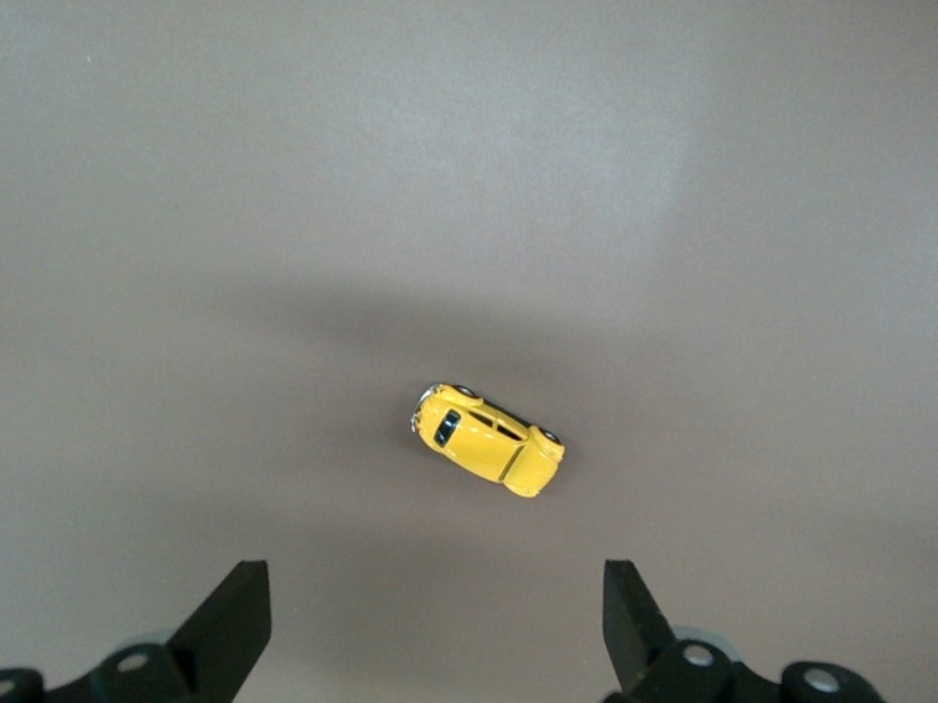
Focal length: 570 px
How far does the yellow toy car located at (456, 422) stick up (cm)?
3.6 centimeters
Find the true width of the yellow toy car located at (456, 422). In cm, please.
4.7 centimeters
